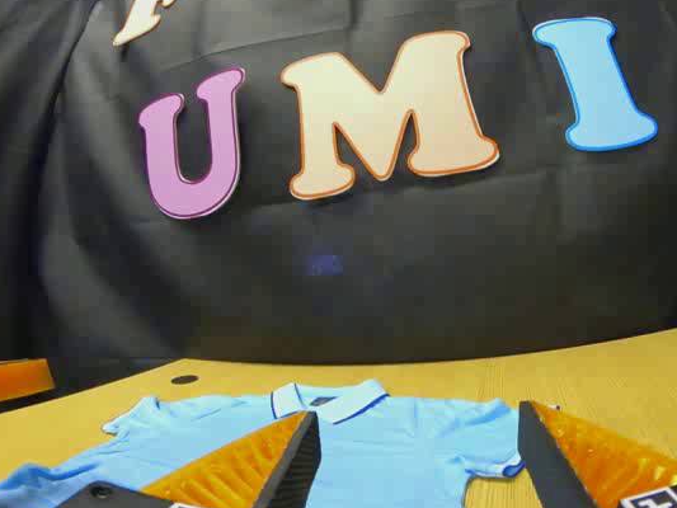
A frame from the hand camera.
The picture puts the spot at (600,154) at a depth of 54 centimetres.
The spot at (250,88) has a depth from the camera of 72 centimetres.
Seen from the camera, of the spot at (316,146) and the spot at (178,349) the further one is the spot at (178,349).
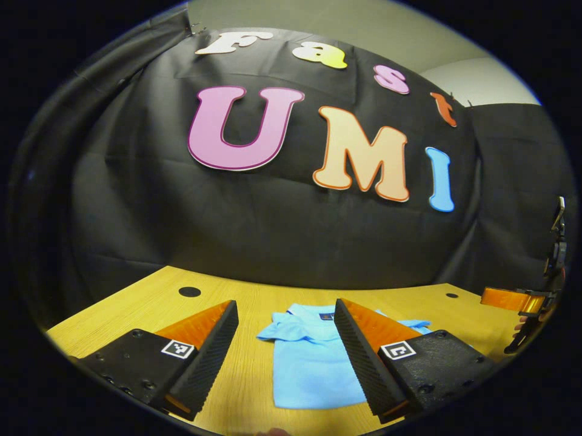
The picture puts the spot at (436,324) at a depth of 30 centimetres.
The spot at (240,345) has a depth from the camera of 24 centimetres.
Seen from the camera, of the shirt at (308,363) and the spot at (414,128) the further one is the spot at (414,128).
